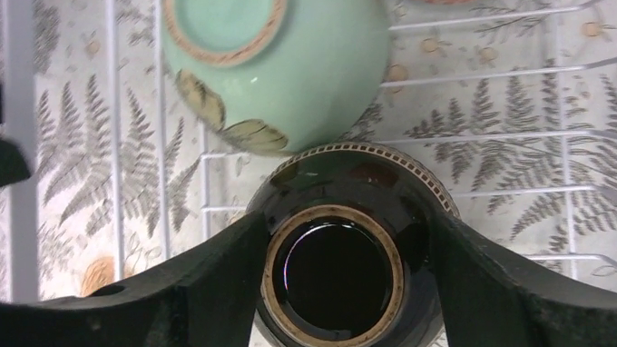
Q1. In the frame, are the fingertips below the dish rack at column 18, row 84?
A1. yes

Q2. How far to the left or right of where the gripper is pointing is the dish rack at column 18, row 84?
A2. left 113 mm

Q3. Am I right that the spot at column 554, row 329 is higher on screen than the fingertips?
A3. no

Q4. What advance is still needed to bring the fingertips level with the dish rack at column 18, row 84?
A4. ~26 mm

